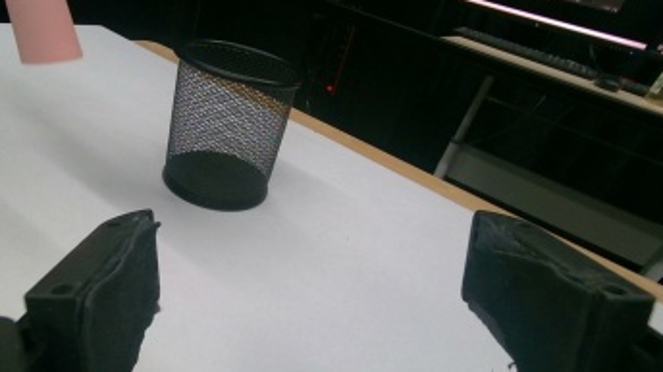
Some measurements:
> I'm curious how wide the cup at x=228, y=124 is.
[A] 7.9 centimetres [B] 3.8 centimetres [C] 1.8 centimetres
A
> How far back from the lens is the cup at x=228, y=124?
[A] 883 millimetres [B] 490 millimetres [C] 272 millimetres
C
